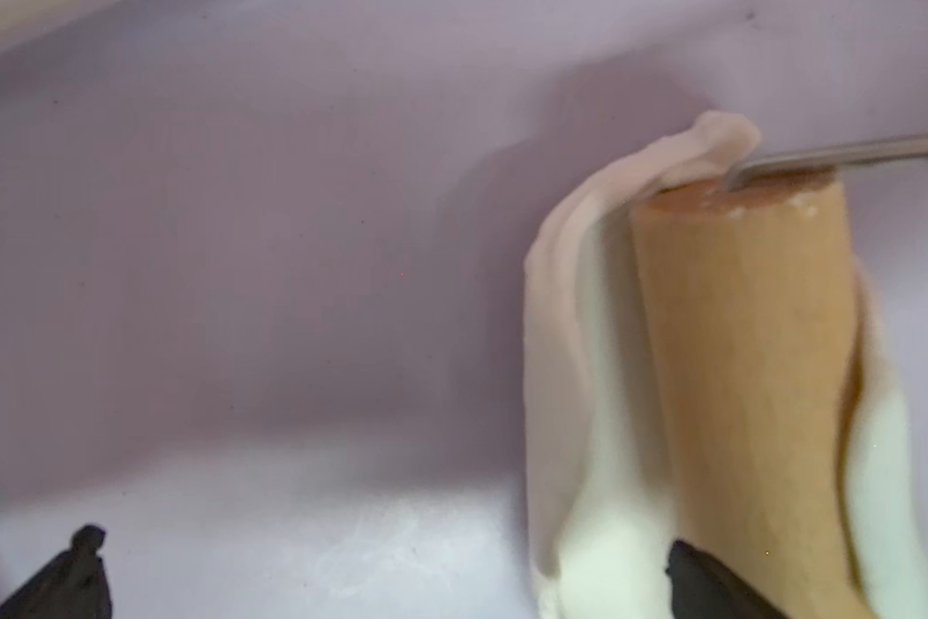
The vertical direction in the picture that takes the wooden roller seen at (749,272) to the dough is down.
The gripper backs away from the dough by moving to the left.
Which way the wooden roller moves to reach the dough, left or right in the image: left.
